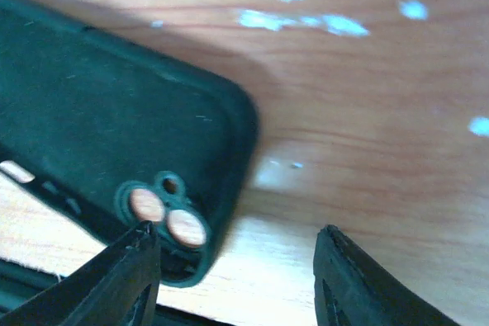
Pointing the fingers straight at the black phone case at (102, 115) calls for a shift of 0.05 metres to the left and 0.02 metres up.
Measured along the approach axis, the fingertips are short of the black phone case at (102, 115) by 0.04 metres.
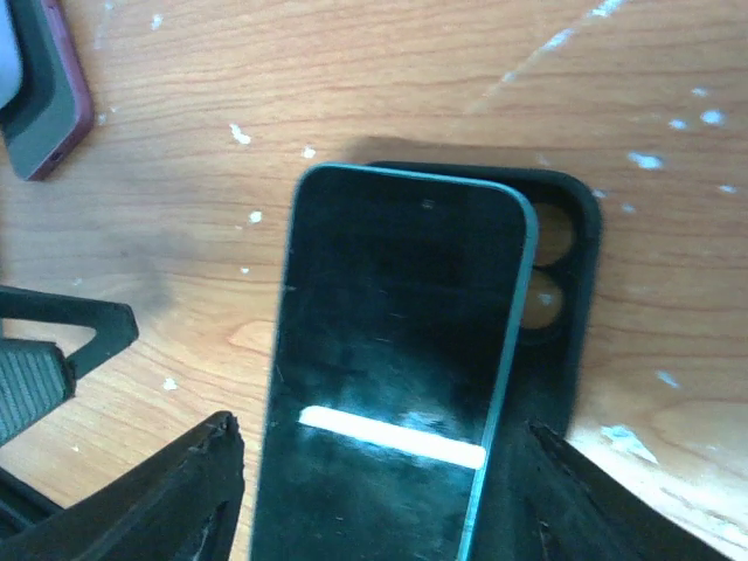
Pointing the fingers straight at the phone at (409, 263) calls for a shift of 0.01 metres to the right and 0.02 metres up.
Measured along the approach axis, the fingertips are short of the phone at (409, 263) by 0.04 metres.
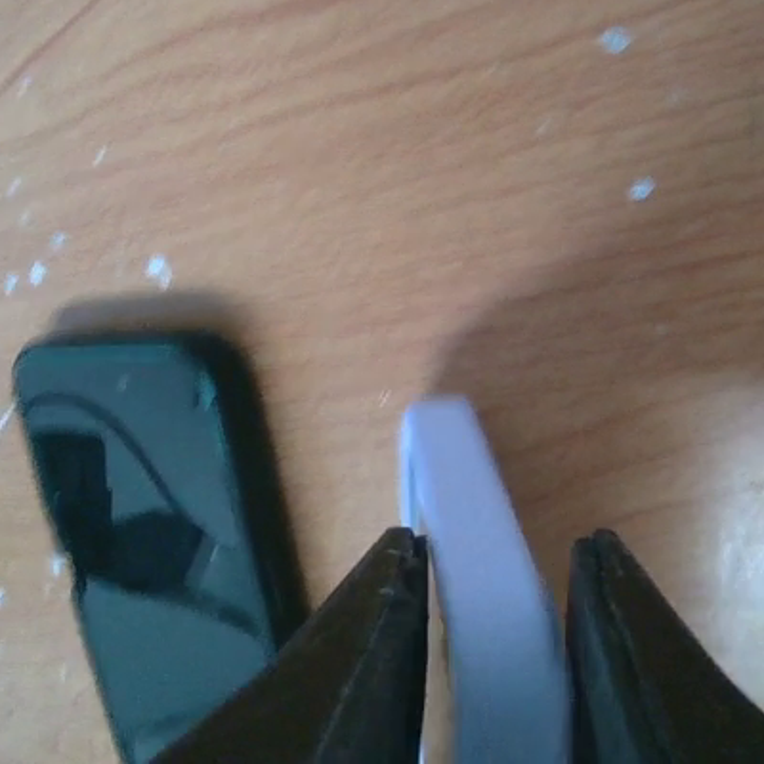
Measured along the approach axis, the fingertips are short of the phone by 0.06 metres.
